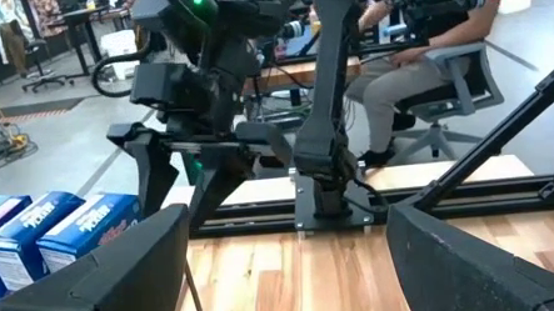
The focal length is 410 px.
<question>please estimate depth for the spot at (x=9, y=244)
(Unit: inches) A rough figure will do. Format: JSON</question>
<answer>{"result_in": 11}</answer>
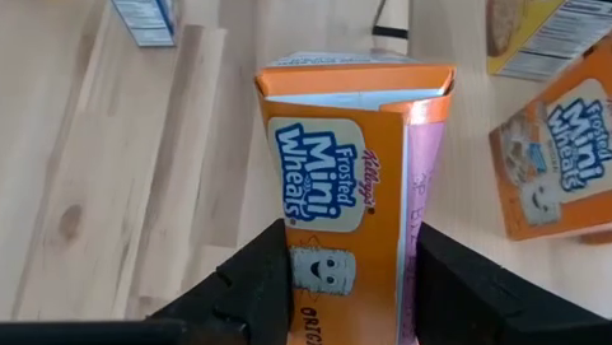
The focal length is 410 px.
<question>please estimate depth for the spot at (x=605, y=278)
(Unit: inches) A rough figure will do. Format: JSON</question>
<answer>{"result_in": 10}</answer>
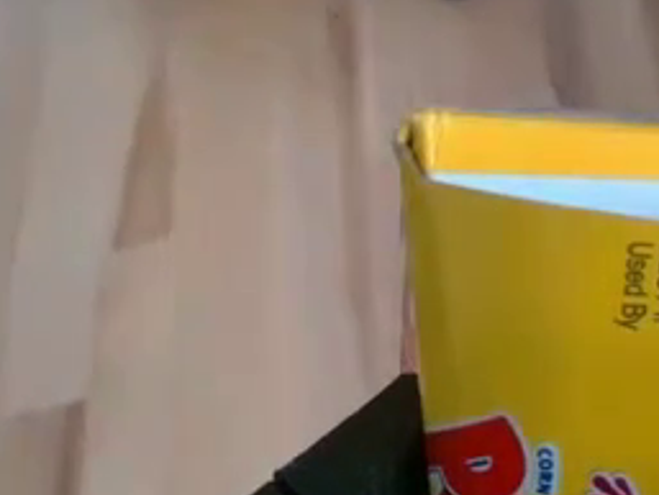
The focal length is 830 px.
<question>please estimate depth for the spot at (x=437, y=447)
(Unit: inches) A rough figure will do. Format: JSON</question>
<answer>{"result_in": 3}</answer>
